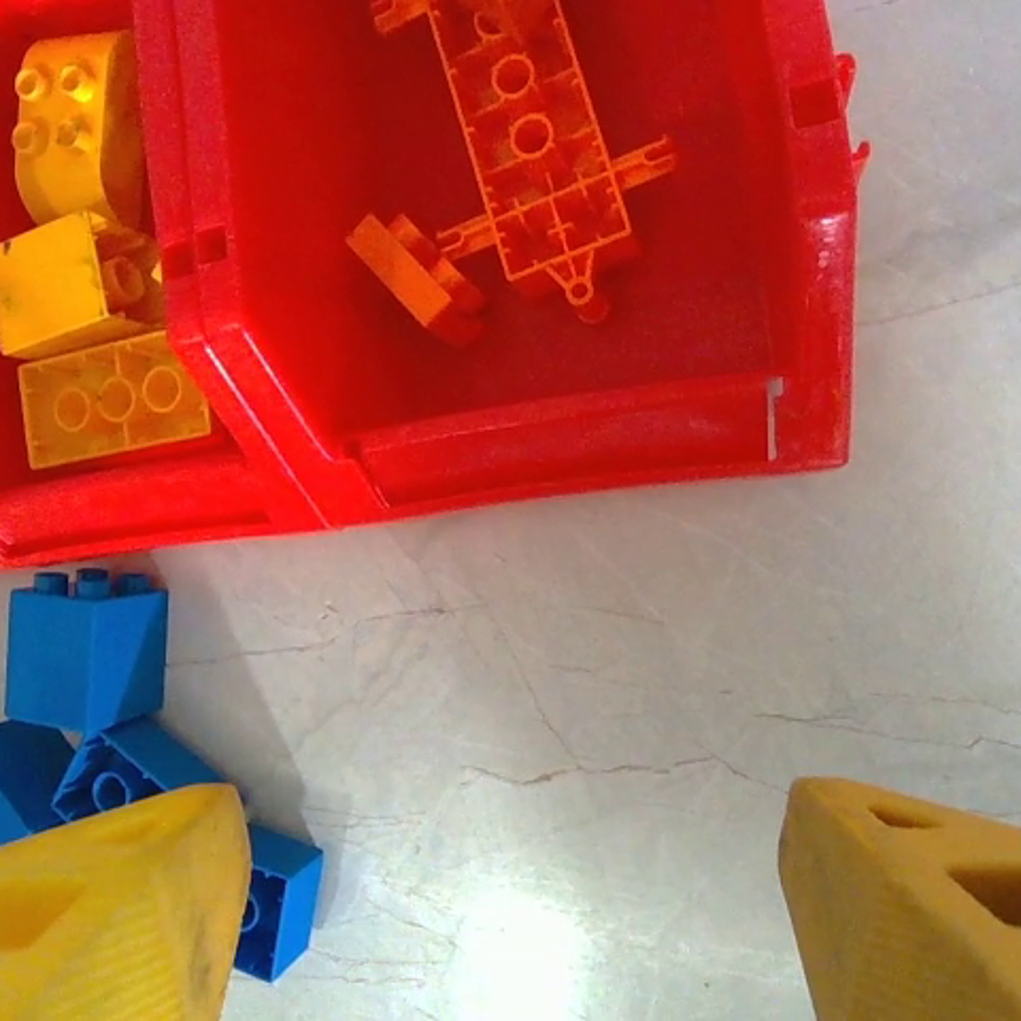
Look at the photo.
To centre the blue brick located at (86, 643) in a zoomed-in view, which direction should the image itself be dragged, left or right?
Answer: right
If the blue brick located at (86, 643) is going to bump into the orange lego located at (396, 254) by moving sideways, it has to move which way in the picture, left or right?
Answer: right
To slide the yellow brick located at (122, 394) toward the centre of the photo, which side of it should I push, left or right?
Answer: left
Suppose the picture is drawn on a screen starting at its top row. Which shows up first, the yellow brick located at (122, 394) or the blue brick located at (86, 643)?
Answer: the yellow brick
If a pointer landed on the orange lego located at (396, 254) when it was meant for the yellow brick located at (122, 394), which direction would correct it, left or right?
Answer: left
